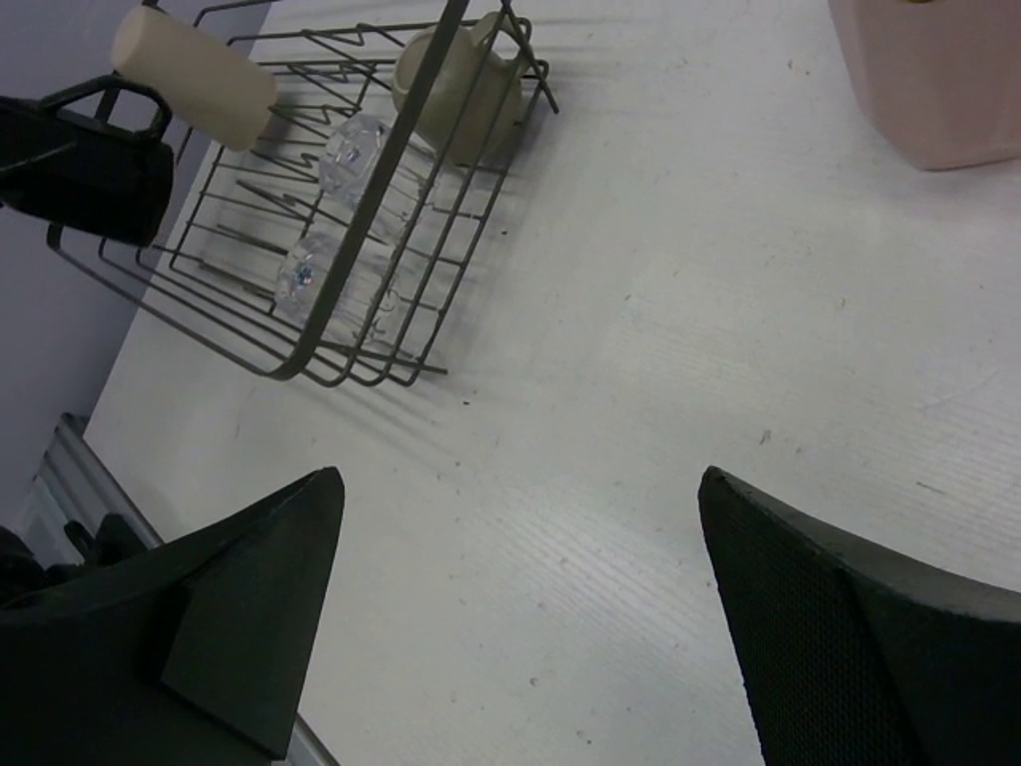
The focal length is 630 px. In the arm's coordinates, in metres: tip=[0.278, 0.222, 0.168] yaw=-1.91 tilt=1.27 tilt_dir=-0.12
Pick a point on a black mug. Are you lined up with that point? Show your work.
Black mug: pixel (75, 171)
Where the gripper would land, going straight down: (724, 528)
Gap right in the picture ≈ -0.364 m
Gap up in the picture ≈ 0.244 m
Picture right, in the arm's axes = (cos(yaw), sin(yaw)) = (cos(-1.91), sin(-1.91)) = (-0.333, -0.943)
Picture up, in the arm's axes = (-sin(yaw), cos(yaw)) = (0.943, -0.333)
Move = gap right × picture right + gap up × picture up = -0.364 × (-0.333, -0.943) + 0.244 × (0.943, -0.333) = (0.351, 0.262) m
New position = tip + move = (0.278, 0.222) + (0.351, 0.262) = (0.629, 0.484) m
Distance to move = √(0.351² + 0.262²) = 0.438 m
Lined up (within 0.02 m)? 0.438 ≥ 0.02, so no
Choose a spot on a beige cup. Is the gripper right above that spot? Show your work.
Beige cup: pixel (452, 86)
Where the gripper would land, going straight down: (724, 528)
Gap right in the picture ≈ -0.098 m
Gap up in the picture ≈ 0.232 m
Picture right, in the arm's axes = (cos(yaw), sin(yaw)) = (cos(-1.91), sin(-1.91)) = (-0.333, -0.943)
Picture up, in the arm's axes = (-sin(yaw), cos(yaw)) = (0.943, -0.333)
Move = gap right × picture right + gap up × picture up = -0.098 × (-0.333, -0.943) + 0.232 × (0.943, -0.333) = (0.251, 0.015) m
New position = tip + move = (0.278, 0.222) + (0.251, 0.015) = (0.529, 0.237) m
Distance to move = √(0.251² + 0.015²) = 0.251 m
Lined up (within 0.02 m)? 0.251 ≥ 0.02, so no
